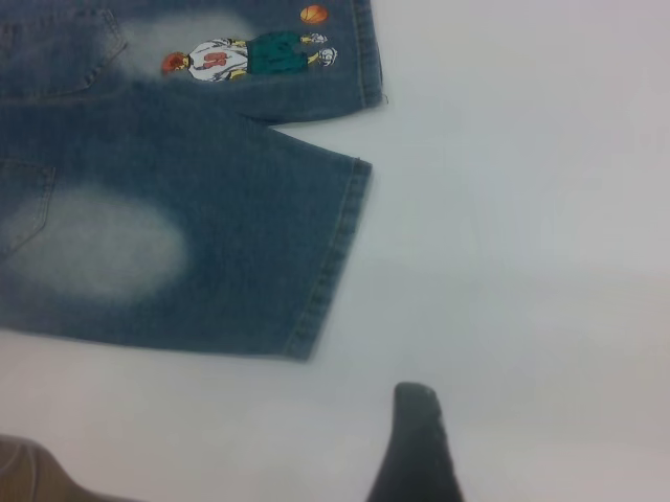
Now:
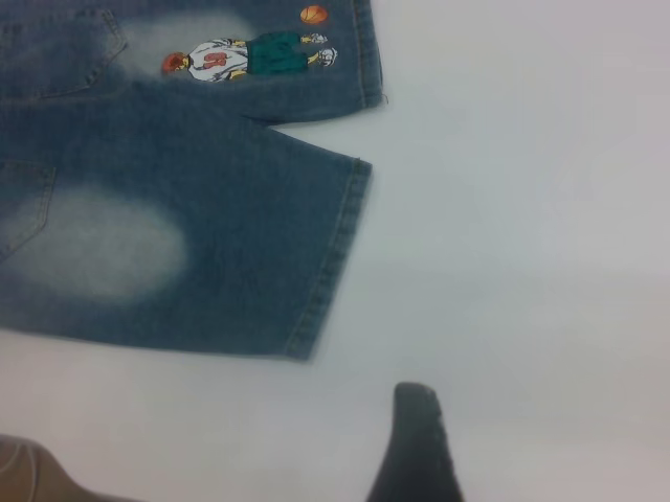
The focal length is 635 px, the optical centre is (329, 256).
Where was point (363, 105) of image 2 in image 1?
[363, 104]
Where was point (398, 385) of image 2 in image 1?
[398, 385]
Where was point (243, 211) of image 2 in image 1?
[243, 211]
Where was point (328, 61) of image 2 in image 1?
[328, 60]
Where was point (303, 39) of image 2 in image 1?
[302, 39]
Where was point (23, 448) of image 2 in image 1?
[23, 448]
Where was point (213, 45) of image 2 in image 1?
[213, 45]
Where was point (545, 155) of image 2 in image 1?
[545, 154]
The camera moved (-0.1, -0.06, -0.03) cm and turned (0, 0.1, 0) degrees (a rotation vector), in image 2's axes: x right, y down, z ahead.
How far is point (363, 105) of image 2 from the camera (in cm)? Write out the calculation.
Same point in image 1: (363, 104)
Lens distortion: small
Corrected for the turn = (363, 104) rotated by (0, -0.1, 0) degrees = (362, 104)
Shift in x = 362 − 363 = -1 px, too small to triangulate
Estimated depth ≈ 56.0 cm
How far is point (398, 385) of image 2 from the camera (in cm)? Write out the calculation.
Same point in image 1: (398, 385)
Lens distortion: small
Corrected for the turn = (398, 385) rotated by (0, -0.1, 0) degrees = (397, 385)
Shift in x = 397 − 398 = -1 px, too small to triangulate
Estimated depth ≈ 42.2 cm
